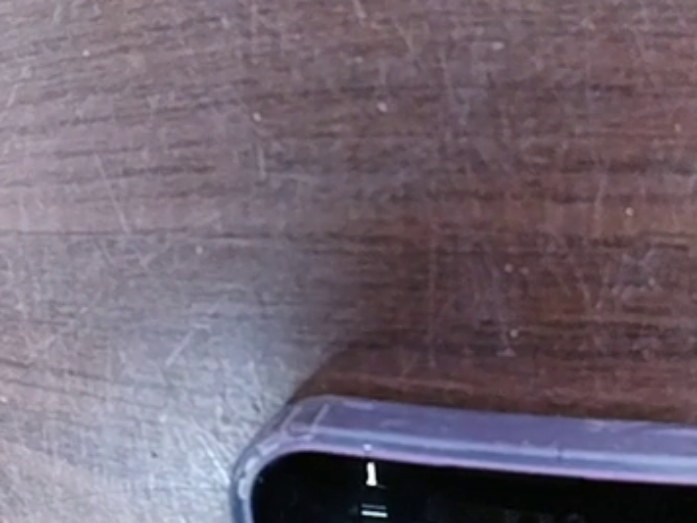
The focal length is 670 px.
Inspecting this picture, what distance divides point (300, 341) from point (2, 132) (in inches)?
2.35

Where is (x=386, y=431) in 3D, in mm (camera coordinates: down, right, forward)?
(20, 4, 78)

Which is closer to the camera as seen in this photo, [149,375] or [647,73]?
[647,73]

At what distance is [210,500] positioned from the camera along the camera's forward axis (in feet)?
0.33

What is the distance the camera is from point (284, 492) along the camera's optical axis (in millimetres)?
83

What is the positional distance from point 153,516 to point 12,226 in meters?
0.05

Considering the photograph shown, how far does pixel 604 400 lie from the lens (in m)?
0.08

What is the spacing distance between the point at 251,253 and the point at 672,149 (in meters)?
0.05

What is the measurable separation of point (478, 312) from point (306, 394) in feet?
0.09

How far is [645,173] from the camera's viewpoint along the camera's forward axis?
0.232ft

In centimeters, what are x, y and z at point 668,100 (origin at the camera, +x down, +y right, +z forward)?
(-1.9, 3.6, 6.8)

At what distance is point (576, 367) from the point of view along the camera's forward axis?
0.257ft

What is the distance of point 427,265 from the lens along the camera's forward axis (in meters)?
0.08

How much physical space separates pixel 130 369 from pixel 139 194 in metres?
0.03

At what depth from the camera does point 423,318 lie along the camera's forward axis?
8.3cm

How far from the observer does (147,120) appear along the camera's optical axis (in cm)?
8.9

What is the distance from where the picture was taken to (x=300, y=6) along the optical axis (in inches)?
3.09

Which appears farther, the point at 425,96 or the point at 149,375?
the point at 149,375

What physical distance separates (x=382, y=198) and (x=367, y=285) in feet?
0.04

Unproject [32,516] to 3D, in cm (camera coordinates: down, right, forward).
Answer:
(4.9, -6.6, 11.8)
